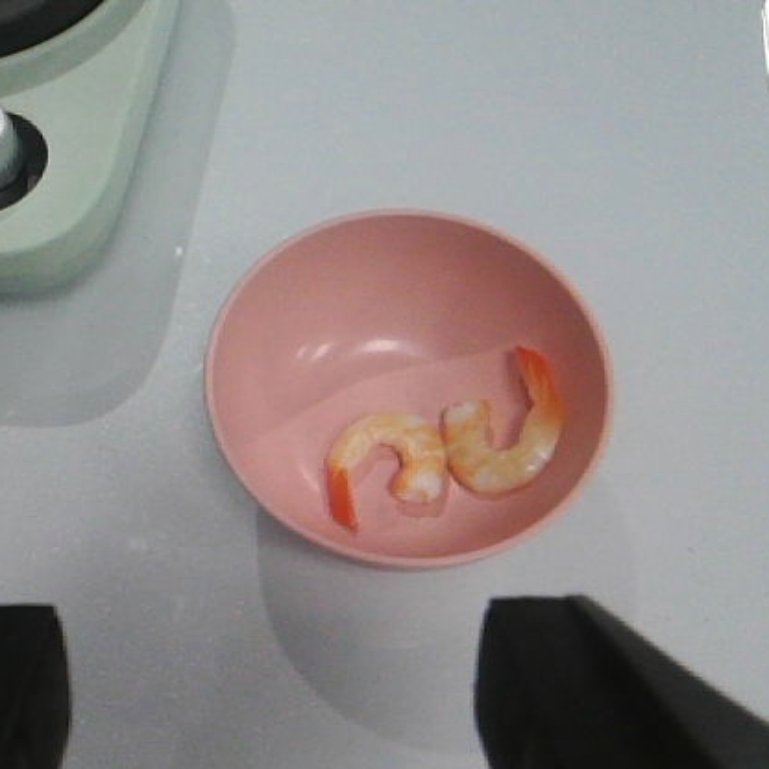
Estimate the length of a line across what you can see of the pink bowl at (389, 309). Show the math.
True size ≈ 13.4 cm
Edges: (206, 389), (609, 389)
Size in the image = 609 - 206 = 403 px
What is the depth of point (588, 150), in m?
0.416
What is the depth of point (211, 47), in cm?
45.4
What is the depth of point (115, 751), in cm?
31.6
